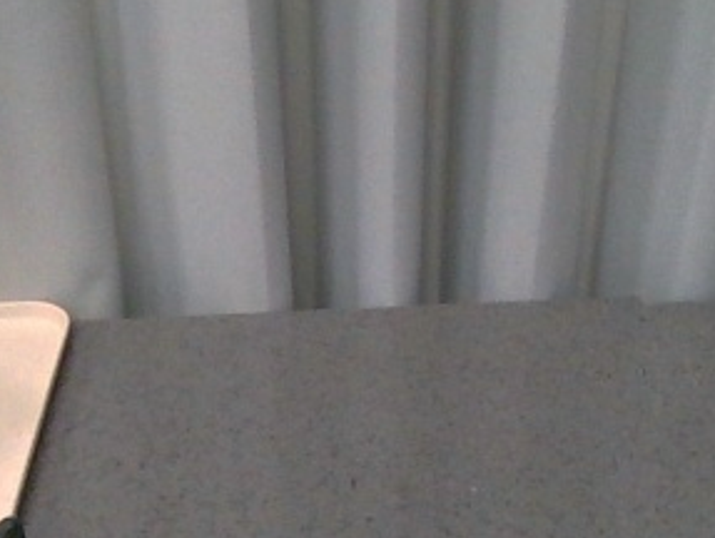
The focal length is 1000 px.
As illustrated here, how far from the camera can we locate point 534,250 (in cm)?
72.0

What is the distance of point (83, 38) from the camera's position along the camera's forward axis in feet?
2.068

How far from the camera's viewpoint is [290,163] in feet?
2.268

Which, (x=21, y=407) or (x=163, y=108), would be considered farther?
(x=163, y=108)

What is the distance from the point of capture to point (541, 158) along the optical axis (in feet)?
2.264

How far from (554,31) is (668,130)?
118mm

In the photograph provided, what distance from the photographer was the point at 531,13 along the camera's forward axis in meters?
0.652

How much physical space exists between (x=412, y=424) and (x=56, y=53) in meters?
0.320

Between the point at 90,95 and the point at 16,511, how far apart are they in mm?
273

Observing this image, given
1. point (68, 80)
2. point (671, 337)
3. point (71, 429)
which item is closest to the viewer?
point (71, 429)

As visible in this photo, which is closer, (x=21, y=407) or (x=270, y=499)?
(x=270, y=499)

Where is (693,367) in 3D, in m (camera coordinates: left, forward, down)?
(-0.221, 0.654, 0.065)

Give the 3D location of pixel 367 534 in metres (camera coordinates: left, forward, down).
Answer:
(-0.005, 0.507, 0.137)

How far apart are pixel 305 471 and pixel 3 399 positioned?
0.671 feet

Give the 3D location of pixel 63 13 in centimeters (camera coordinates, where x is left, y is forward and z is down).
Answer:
(18.2, 61.7, -15.7)

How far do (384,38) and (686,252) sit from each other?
0.273 metres

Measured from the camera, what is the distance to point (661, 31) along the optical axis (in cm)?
68.0

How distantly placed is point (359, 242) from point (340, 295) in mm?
50

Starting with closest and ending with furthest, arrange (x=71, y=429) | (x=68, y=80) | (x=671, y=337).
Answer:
(x=71, y=429) → (x=68, y=80) → (x=671, y=337)

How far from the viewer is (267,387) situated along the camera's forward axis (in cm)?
63.4

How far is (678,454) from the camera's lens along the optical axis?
567 millimetres

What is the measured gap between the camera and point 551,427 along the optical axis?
0.591 m

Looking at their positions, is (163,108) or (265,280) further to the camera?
(265,280)
